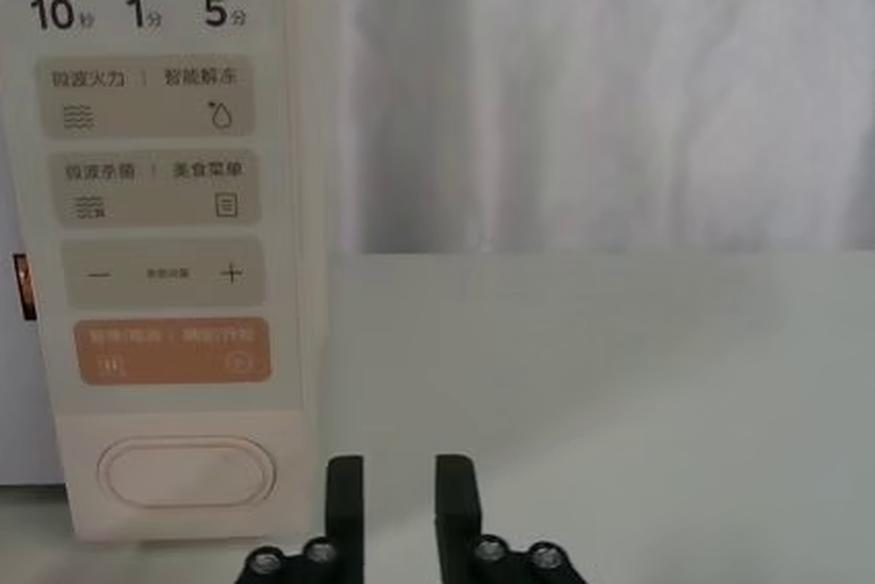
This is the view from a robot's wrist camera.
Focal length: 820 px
Measured from the camera, the orange rectangular button is 25 centimeters away.
The maximum extent of the orange rectangular button is roughly 6 centimeters.
